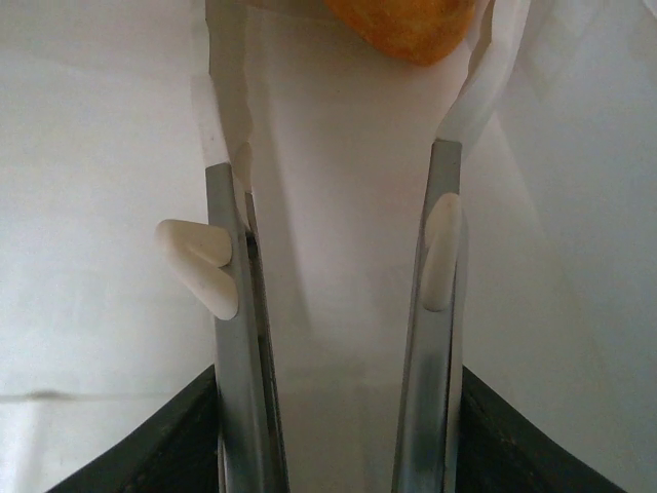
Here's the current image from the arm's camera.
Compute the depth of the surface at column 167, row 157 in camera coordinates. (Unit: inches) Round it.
6 in.
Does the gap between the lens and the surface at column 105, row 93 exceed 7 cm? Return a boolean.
True
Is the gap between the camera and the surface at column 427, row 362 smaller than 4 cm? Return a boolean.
False
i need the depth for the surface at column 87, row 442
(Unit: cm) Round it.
14 cm.
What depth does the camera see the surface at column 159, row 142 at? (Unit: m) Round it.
0.16 m.
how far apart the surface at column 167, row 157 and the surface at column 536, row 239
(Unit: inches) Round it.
7 in.
